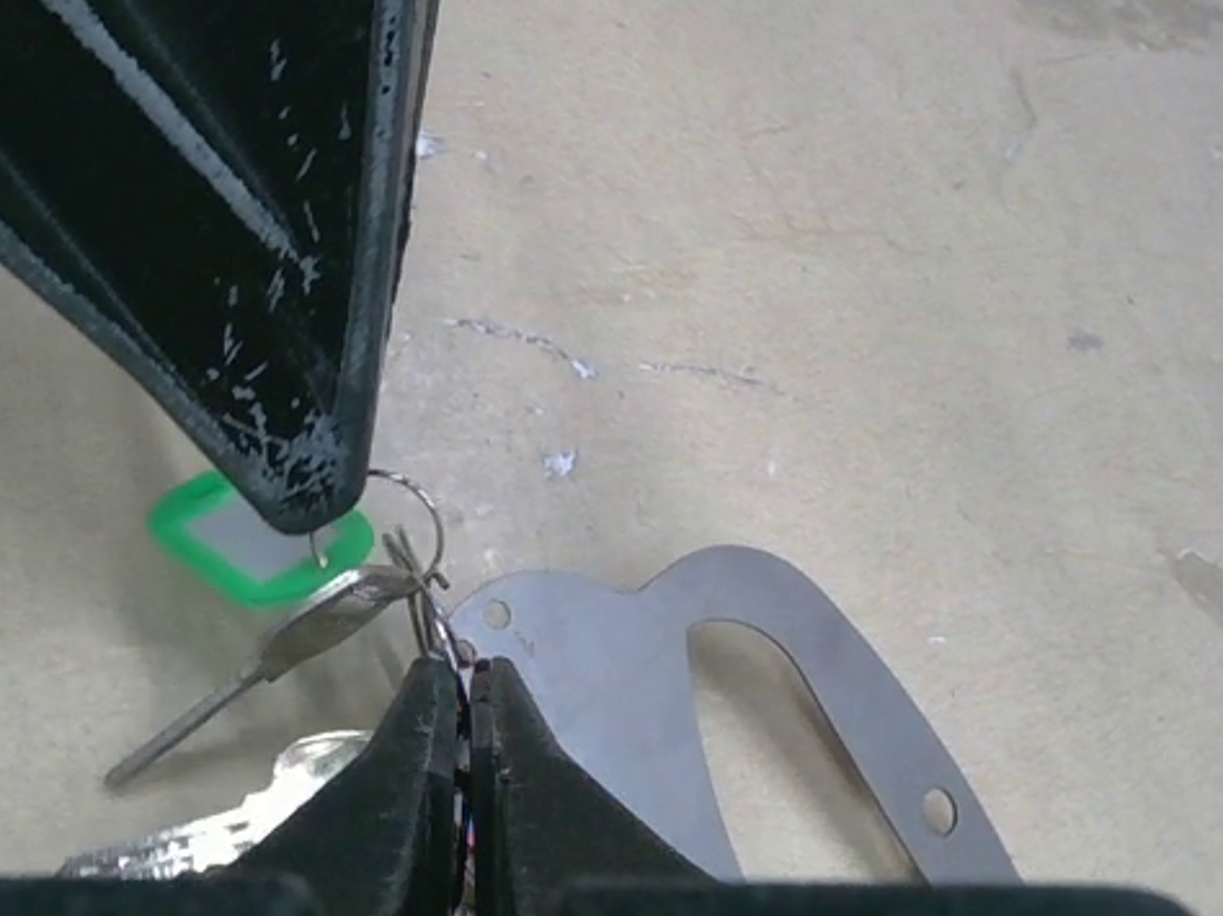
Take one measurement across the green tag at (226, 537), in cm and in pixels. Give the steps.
Real size ≈ 3.2 cm
Opposite edges: (147, 517), (347, 569)
Size in the image = √((347 - 147)² + (569 - 517)²) = 207 px
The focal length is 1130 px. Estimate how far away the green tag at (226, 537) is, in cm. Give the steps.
Distance from the camera = focal length × real size / size in the image = 1130 × 3.2 / 207 = 17.5 cm
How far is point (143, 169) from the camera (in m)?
0.113
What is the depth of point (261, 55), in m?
0.109
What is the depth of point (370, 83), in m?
0.107
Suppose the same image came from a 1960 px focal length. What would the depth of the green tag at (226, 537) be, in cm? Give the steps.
Distance from the camera = focal length × real size / size in the image = 1960 × 3.2 / 207 = 30.3 cm
